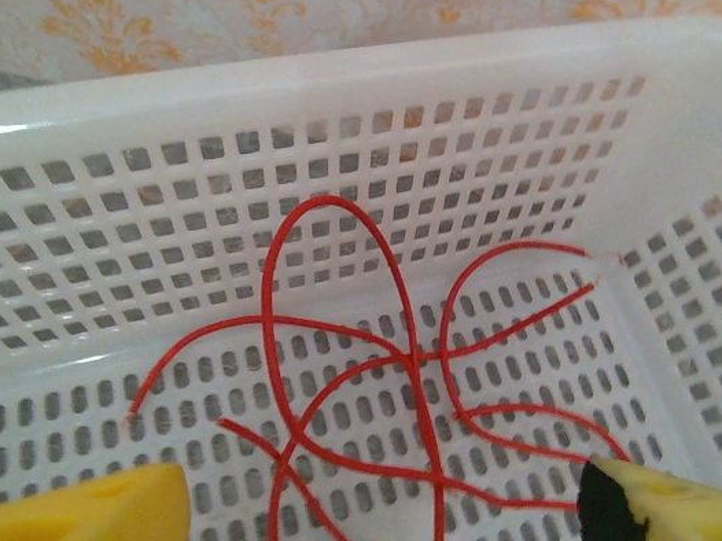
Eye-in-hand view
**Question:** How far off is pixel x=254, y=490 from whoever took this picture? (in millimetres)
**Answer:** 197

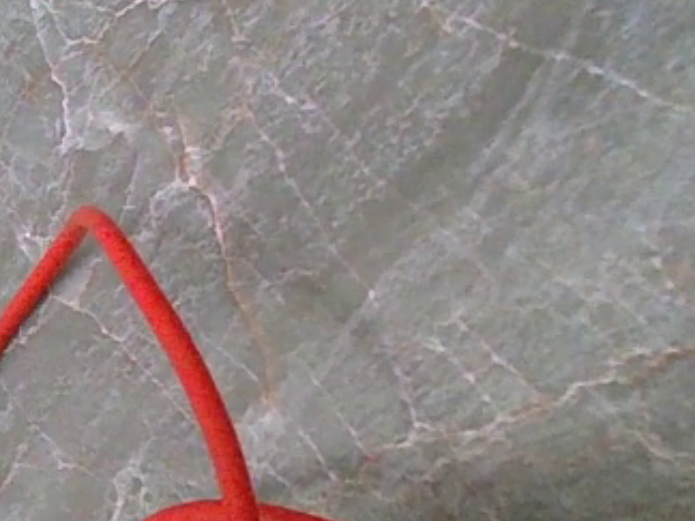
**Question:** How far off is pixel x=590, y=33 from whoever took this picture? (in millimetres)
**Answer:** 94

